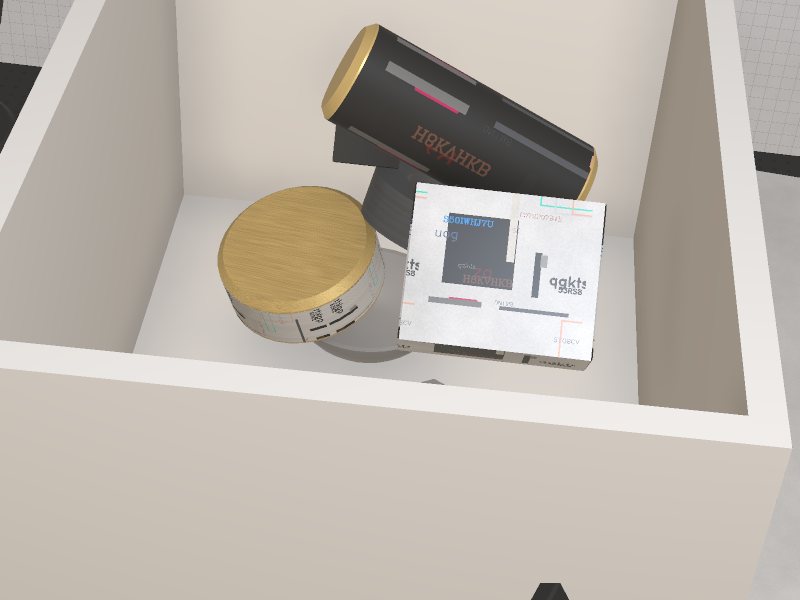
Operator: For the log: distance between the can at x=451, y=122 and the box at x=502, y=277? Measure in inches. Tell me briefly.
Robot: ~3.2 inches
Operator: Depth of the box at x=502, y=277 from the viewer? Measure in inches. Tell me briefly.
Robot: Looks like 29.8 inches.
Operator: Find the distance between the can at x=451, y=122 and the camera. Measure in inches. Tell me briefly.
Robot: The camera is 30.6 inches from the can at x=451, y=122.
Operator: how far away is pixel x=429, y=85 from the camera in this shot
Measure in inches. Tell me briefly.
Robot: Around 30.5 inches.
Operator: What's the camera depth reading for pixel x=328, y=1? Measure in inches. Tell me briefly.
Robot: Maybe 34.7 inches.
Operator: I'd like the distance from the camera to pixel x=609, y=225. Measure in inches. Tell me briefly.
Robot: It's roughly 38.0 inches from the lens.
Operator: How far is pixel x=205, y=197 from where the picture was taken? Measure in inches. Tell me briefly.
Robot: 38.5 inches, roughly.
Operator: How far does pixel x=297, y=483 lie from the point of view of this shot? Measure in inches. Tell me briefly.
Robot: Around 22.3 inches.
